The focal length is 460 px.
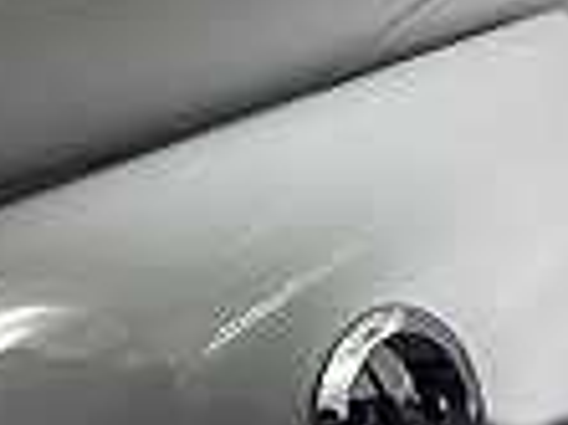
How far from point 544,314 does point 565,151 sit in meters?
0.085

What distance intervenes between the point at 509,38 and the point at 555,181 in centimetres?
7.1

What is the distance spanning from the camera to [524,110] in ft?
0.661

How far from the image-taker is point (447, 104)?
178 millimetres

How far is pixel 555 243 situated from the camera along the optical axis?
185mm

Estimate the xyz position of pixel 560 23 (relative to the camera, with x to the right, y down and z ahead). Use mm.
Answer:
(148, -102, 243)

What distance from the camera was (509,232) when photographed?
0.565ft

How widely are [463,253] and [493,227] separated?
1.9 cm

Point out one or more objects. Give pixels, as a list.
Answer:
- flush button [401,381]

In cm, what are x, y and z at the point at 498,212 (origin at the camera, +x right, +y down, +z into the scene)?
(8.3, 0.0, 17.3)

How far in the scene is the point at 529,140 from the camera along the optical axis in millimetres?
197

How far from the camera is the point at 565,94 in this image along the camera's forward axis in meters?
0.224

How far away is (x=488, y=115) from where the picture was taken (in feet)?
0.613

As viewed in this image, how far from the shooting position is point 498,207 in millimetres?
174

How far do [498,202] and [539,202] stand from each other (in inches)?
1.08
